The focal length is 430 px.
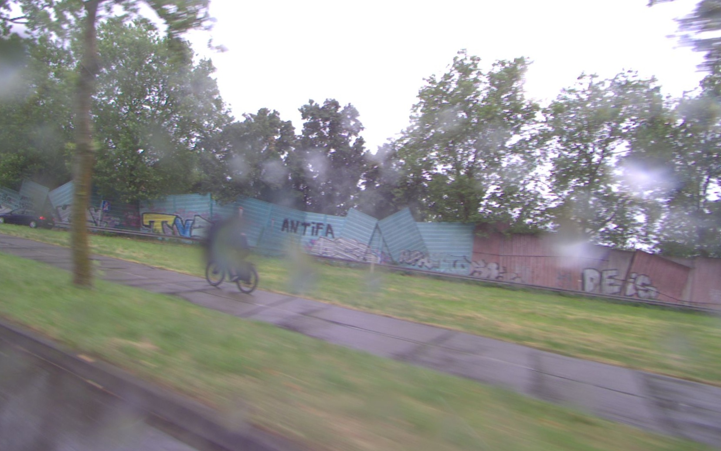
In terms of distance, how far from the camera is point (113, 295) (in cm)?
725

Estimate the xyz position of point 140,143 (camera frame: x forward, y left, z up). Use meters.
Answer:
(33.97, 17.56, 6.25)

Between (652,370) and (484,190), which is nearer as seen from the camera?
(652,370)

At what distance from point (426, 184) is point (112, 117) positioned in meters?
27.4

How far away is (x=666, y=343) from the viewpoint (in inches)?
488

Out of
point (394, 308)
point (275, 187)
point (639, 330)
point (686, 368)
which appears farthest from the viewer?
point (275, 187)

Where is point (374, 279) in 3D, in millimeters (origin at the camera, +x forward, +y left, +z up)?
(23538, -753, -2854)

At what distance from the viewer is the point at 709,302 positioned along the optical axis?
115 feet

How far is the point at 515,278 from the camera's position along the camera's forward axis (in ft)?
117

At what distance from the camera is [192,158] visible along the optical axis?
3700 centimetres

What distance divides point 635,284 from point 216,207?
35.3 metres

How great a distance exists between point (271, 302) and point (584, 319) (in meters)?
11.6

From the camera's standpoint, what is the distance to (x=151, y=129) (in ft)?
114

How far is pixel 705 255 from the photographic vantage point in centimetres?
3658

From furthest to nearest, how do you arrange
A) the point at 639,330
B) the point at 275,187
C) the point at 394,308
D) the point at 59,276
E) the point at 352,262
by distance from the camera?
the point at 275,187, the point at 352,262, the point at 639,330, the point at 394,308, the point at 59,276

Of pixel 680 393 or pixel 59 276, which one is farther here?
pixel 59 276

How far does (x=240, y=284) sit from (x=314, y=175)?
3343 cm

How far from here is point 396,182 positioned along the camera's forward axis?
3709cm

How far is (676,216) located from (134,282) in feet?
135

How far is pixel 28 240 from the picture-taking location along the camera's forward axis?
1800 centimetres

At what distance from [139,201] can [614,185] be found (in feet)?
126

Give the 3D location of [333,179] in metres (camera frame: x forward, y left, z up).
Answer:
(40.55, 2.60, 4.09)

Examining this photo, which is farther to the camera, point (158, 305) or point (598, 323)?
point (598, 323)
